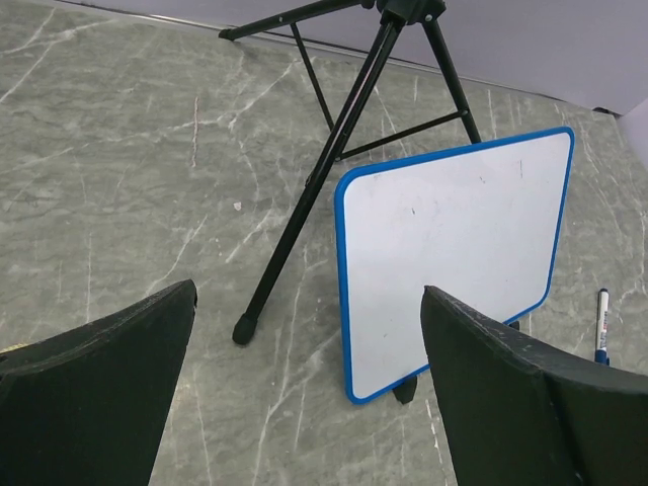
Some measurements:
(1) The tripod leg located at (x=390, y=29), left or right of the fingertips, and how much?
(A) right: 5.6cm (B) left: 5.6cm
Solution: A
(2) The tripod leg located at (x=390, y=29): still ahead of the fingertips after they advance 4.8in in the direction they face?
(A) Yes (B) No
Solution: A
